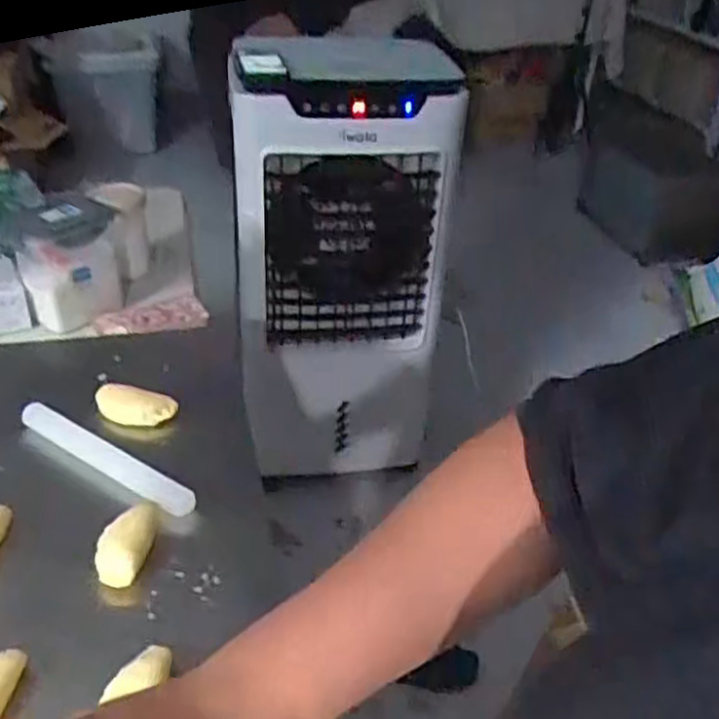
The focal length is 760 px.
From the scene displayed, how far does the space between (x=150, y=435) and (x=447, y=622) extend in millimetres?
558

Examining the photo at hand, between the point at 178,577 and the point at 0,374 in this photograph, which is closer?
the point at 178,577

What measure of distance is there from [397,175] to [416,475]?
866mm

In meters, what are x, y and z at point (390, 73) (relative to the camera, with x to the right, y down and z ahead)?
(0.056, -0.522, 1.381)

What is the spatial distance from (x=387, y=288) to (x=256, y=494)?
628 mm

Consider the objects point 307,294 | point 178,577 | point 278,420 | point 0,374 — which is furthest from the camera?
point 278,420

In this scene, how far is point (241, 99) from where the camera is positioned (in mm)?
1387

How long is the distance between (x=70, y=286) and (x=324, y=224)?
628 millimetres

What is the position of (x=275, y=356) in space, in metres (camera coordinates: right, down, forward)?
(-0.186, -0.008, 1.668)

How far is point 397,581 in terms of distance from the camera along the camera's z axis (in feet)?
1.121

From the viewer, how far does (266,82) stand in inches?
50.33

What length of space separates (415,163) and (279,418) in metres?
0.678

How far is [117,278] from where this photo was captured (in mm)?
1063

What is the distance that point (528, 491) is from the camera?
0.338 meters

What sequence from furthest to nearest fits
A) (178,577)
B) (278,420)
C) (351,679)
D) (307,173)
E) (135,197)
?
(278,420) > (307,173) > (135,197) > (178,577) > (351,679)

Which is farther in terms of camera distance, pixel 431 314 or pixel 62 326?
pixel 431 314

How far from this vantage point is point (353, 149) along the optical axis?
54.15 inches

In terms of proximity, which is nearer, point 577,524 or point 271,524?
point 577,524

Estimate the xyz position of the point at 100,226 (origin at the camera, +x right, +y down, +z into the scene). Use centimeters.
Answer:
(-34.5, -17.7, 101.0)

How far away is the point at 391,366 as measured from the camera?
5.732ft

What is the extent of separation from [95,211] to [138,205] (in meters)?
0.147

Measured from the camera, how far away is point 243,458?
5.980 feet

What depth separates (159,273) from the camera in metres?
1.411
